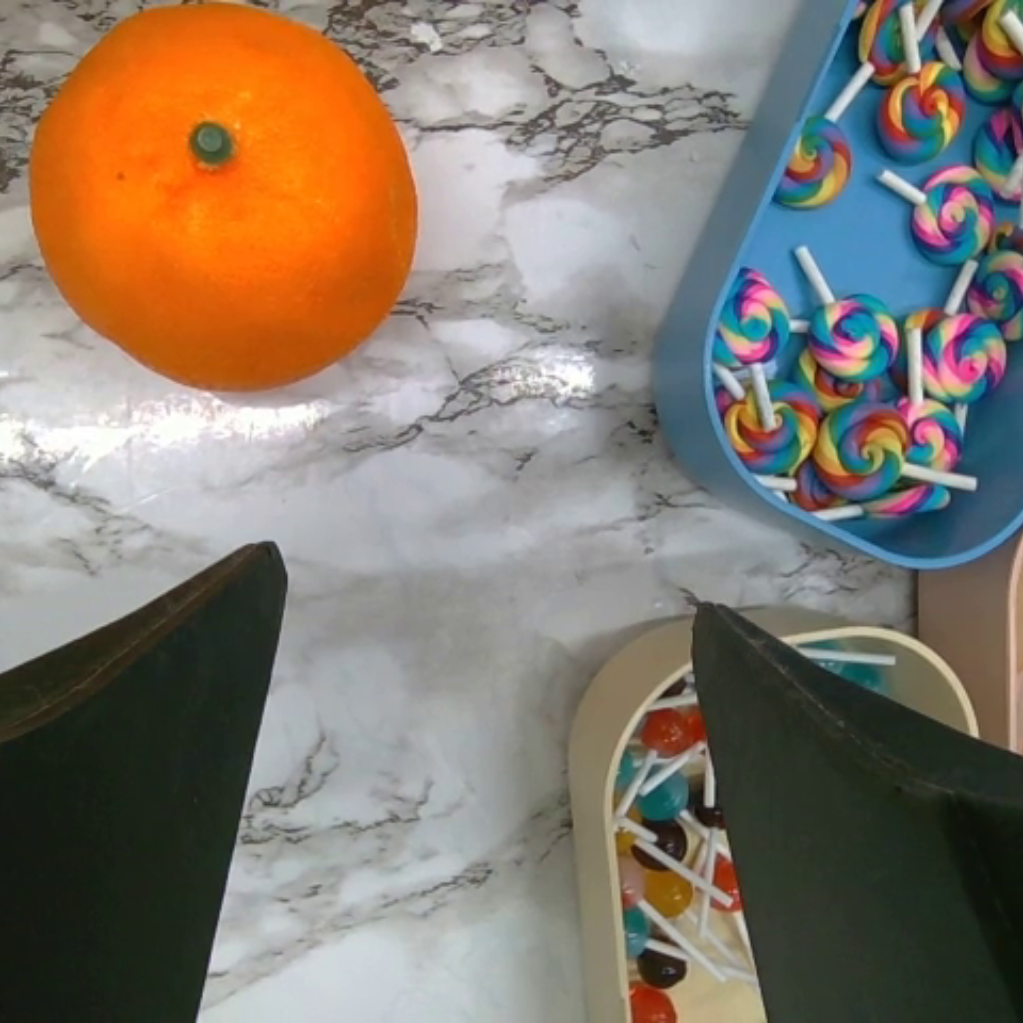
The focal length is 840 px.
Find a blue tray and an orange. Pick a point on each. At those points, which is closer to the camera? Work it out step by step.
Blue tray: pixel (857, 235), depth ≈ 23.6 cm
Orange: pixel (222, 186), depth ≈ 14.4 cm
Comparison: 14.4 < 23.6
Answer: orange
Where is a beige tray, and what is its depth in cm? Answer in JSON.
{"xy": [653, 661], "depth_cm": 20.8}
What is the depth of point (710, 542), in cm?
24.1
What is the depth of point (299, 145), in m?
0.147
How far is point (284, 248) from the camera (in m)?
0.149
